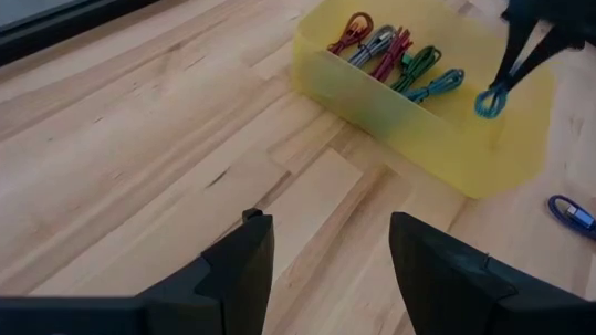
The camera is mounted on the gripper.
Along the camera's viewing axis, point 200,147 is 31.9 cm out.
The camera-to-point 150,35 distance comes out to 37.3 cm.
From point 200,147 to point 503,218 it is 30.7 cm.
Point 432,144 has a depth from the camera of 32.5 cm.
